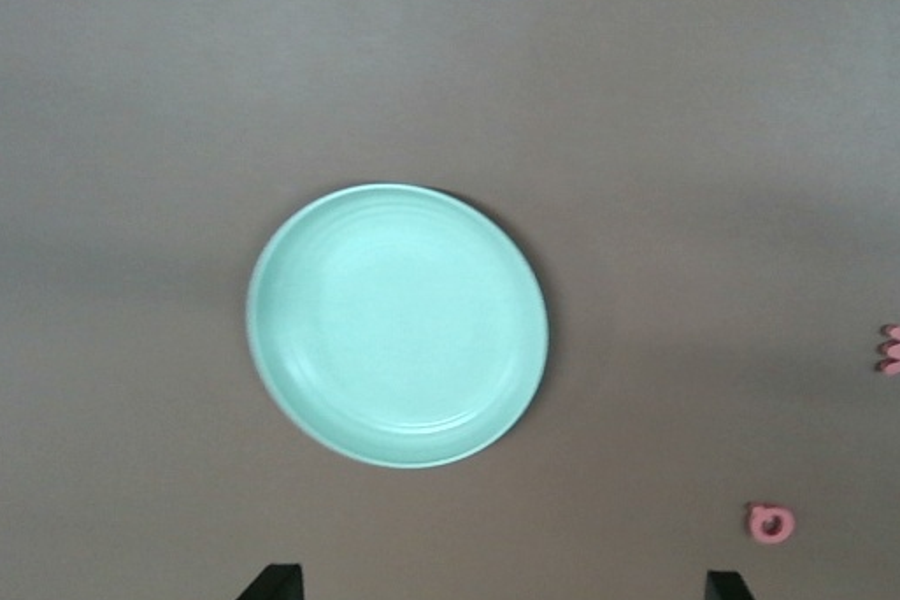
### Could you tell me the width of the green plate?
20.2 cm.

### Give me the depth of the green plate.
47.5 cm.

